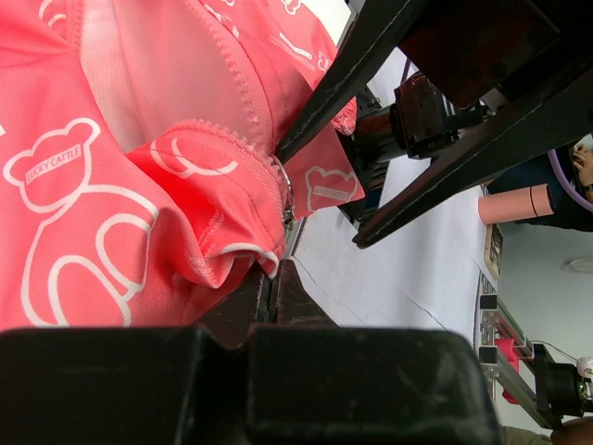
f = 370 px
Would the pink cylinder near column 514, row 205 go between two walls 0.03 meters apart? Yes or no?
No
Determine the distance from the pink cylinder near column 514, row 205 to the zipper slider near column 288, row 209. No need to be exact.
80 centimeters
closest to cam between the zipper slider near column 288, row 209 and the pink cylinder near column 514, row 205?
The zipper slider
